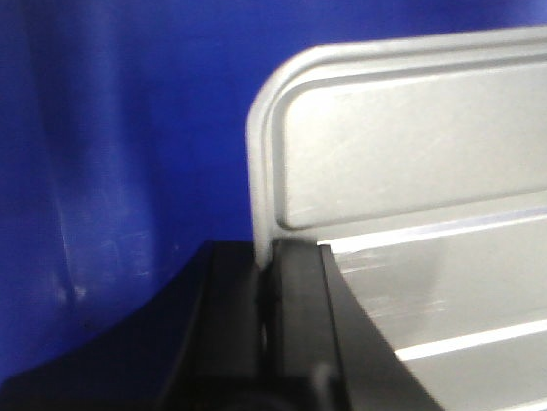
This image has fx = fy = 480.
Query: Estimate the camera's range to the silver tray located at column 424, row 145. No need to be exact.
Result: 13 cm
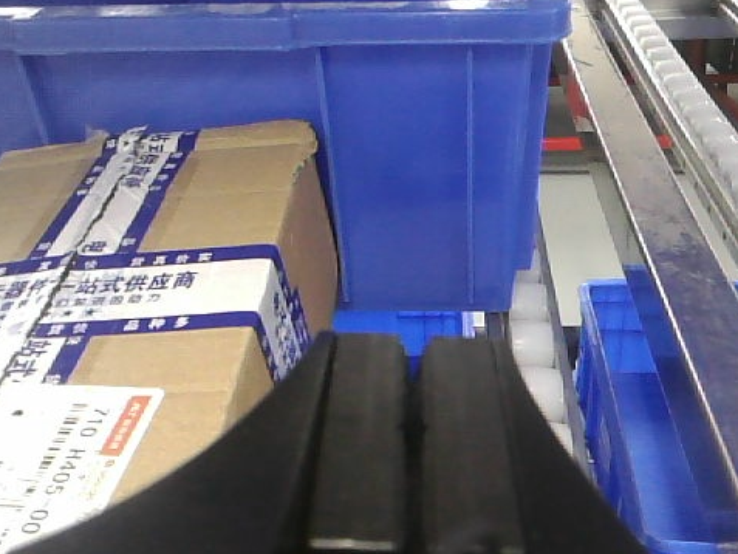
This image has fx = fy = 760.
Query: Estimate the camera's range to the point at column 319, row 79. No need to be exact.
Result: 33 cm
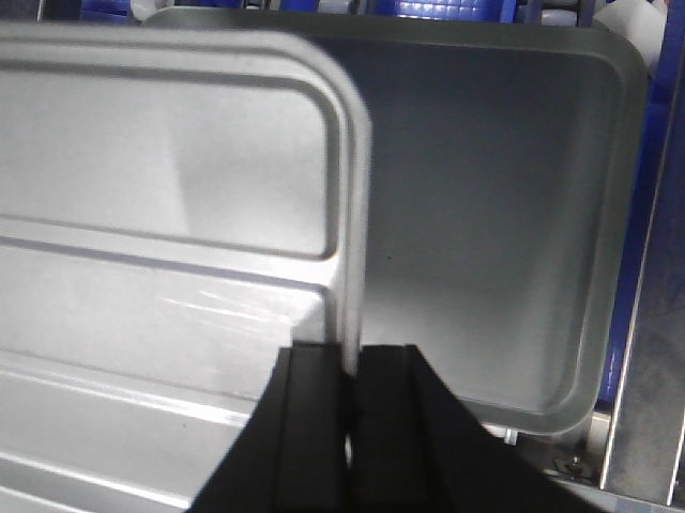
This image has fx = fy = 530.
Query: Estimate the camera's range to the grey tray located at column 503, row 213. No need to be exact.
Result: 32 cm
